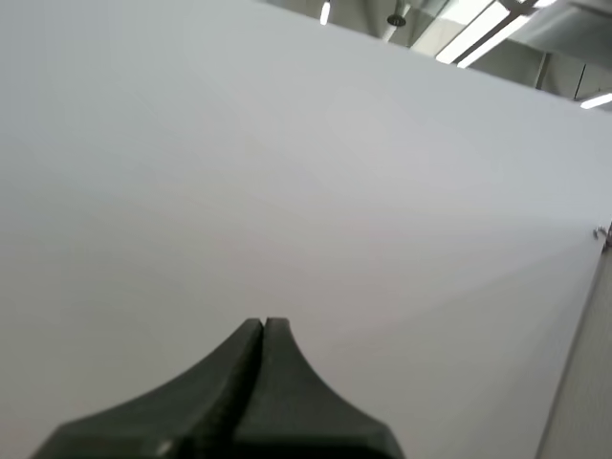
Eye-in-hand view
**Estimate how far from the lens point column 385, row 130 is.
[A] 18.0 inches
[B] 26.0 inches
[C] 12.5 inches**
A

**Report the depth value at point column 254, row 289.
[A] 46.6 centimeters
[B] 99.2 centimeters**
A

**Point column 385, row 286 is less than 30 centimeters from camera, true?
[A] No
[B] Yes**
A

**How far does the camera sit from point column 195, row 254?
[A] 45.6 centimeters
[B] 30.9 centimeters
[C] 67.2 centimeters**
A

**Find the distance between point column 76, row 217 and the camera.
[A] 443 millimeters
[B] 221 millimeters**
A

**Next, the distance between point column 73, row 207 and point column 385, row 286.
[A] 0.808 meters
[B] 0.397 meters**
B

